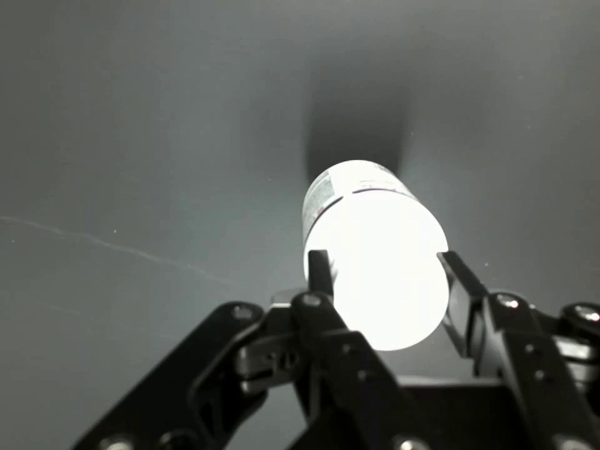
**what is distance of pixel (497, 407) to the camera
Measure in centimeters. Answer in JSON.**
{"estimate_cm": 8.9}

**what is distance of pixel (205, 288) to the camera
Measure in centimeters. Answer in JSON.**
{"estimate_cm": 30.9}

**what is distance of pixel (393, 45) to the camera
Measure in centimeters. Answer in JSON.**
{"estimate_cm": 25.5}

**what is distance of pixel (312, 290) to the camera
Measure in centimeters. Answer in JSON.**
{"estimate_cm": 13.0}

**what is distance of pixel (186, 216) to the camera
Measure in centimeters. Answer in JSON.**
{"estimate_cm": 29.4}

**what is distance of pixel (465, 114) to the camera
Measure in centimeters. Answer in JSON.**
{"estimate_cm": 26.4}

